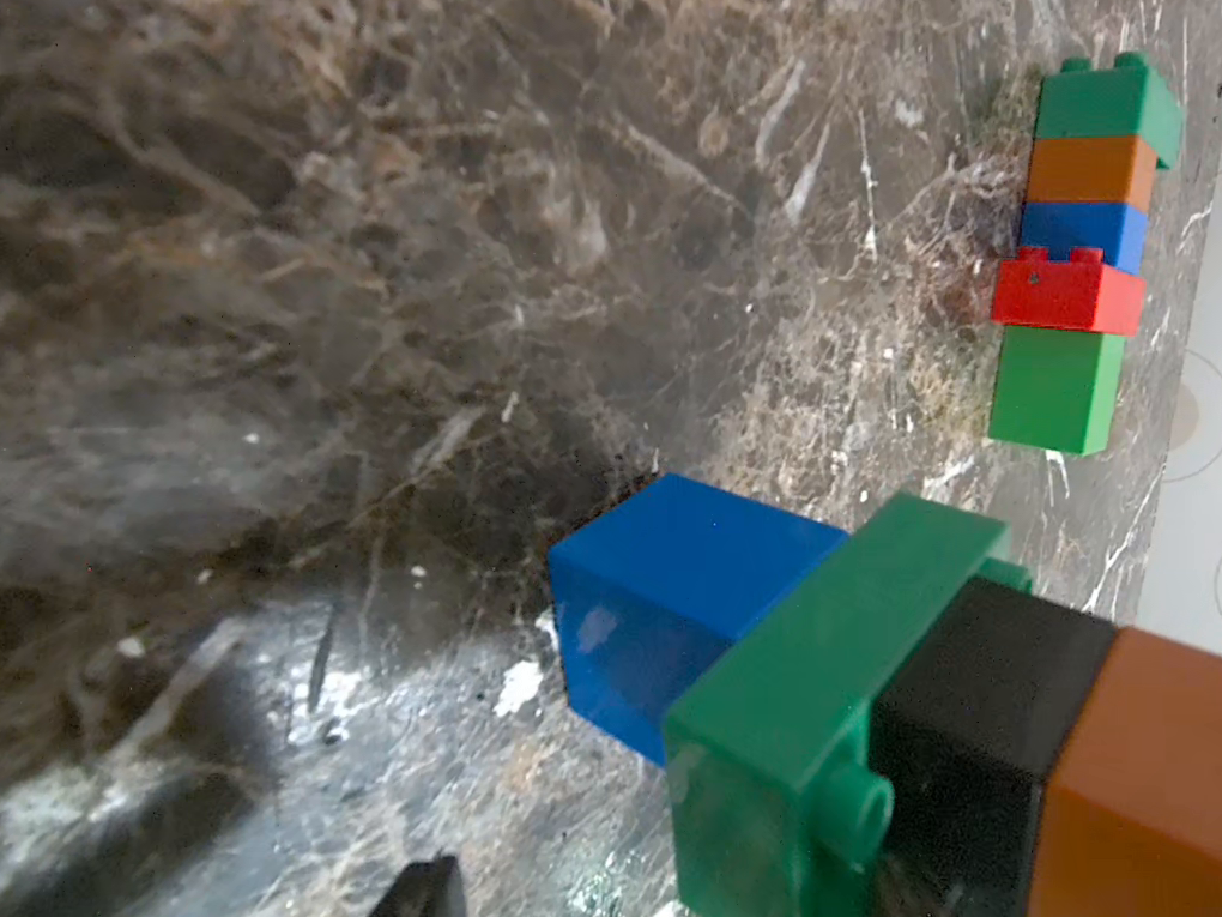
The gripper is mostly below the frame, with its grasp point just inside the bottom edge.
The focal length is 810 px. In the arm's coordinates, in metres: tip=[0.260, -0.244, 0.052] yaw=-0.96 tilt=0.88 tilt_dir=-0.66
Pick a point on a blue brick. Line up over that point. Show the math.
Blue brick: at (671, 574)
Spot straight below the gripper: (438, 752)
Error right in the image ≈ 0.027 m
Error up in the image ≈ 0.025 m
Image right, in the arm's axes = (cos(yaw), sin(yaw)) = (cos(-0.96), sin(-0.96)) = (0.574, -0.819)
Image up, in the arm's axes = (-sin(yaw), cos(yaw)) = (0.819, 0.574)
Move = error right × image right + error up × image up = 0.027 × (0.574, -0.819) + 0.025 × (0.819, 0.574) = (0.036, -0.008) m
New position = tip + move = (0.260, -0.244) + (0.036, -0.008) = (0.296, -0.252) m
Length of the move = √(0.036² + (-0.008)²) = 0.037 m
Lined up before the move (within 0.02 m)? 0.037 ≥ 0.02, so no
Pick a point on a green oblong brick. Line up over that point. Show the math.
Green oblong brick: at (767, 729)
Spot straight below the gripper: (438, 752)
Error right in the image ≈ 0.010 m
Error up in the image ≈ 0.020 m
Image right, in the arm's axes = (cos(yaw), sin(yaw)) = (cos(-0.96), sin(-0.96)) = (0.574, -0.819)
Image up, in the arm's axes = (-sin(yaw), cos(yaw)) = (0.819, 0.574)
Move = error right × image right + error up × image up = 0.010 × (0.574, -0.819) + 0.020 × (0.819, 0.574) = (0.022, 0.003) m
New position = tip + move = (0.260, -0.244) + (0.022, 0.003) = (0.282, -0.241) m
Length of the move = √(0.022² + 0.003²) = 0.022 m
Lined up before the move (within 0.02 m)? 0.022 ≥ 0.02, so no
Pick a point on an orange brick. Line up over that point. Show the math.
Orange brick: at (1159, 839)
Spot straight below the gripper: (438, 752)
Error right in the image ≈ 0.022 m
Error up in the image ≈ 0.019 m, after correcting for the viewing angle (in raw pixels, the point is below the landing spot)
Image right, in the arm's axes = (cos(yaw), sin(yaw)) = (cos(-0.96), sin(-0.96)) = (0.574, -0.819)
Image up, in the arm's axes = (-sin(yaw), cos(yaw)) = (0.819, 0.574)
Move = error right × image right + error up × image up = 0.022 × (0.574, -0.819) + 0.019 × (0.819, 0.574) = (0.028, -0.007) m
New position = tip + move = (0.260, -0.244) + (0.028, -0.007) = (0.288, -0.251) m
Length of the move = √(0.028² + (-0.007)²) = 0.029 m
Lined up before the move (within 0.02 m)? 0.029 ≥ 0.02, so no
